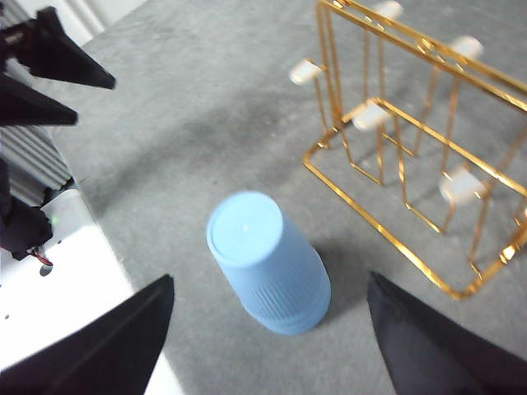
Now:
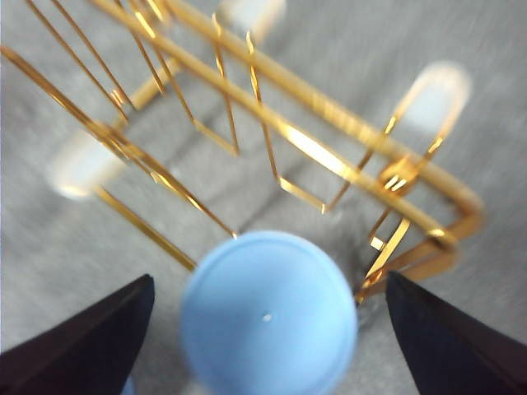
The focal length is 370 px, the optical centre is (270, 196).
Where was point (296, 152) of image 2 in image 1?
[458, 159]
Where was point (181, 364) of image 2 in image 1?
[361, 280]
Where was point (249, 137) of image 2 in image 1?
[422, 146]
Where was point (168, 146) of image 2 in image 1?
[362, 147]
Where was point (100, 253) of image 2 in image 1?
[311, 206]
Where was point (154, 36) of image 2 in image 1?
[425, 54]
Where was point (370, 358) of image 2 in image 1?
[509, 301]
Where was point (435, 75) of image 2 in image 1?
out of view
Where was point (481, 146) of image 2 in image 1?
out of view
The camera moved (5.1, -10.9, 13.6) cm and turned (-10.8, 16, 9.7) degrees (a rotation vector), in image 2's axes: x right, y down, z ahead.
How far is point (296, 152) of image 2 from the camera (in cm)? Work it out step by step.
Match in image 1: (458, 159)
Lens distortion: small
Corrected for the turn = (458, 159) rotated by (10.8, -16, -9.7) degrees = (333, 71)
Disparity in y = 71 - 152 = -81 px
Pixels from centre = 71 - 196 = -125 px
Depth = (focal length * move down - pixels from centre * move ahead) / disparity = (370 * (-10.9) - (-125) * 13.6) / (-81) = (-4033 - (-1700)) / (-81) = -2333 / (-81) = 28.8 cm
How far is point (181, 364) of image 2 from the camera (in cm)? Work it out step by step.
Match in image 1: (361, 280)
Lens distortion: small
Corrected for the turn = (361, 280) rotated by (10.8, -16, -9.7) degrees = (262, 200)
Disparity in y = 200 - 364 = -164 px
Pixels from centre = 200 - 196 = 4 px
Depth = (focal length * move down - pixels from centre * move ahead) / disparity = (370 * (-10.9) - 4 * 13.6) / (-164) = (-4033 - 54.4) / (-164) = -4087.4 / (-164) = 24.9 cm
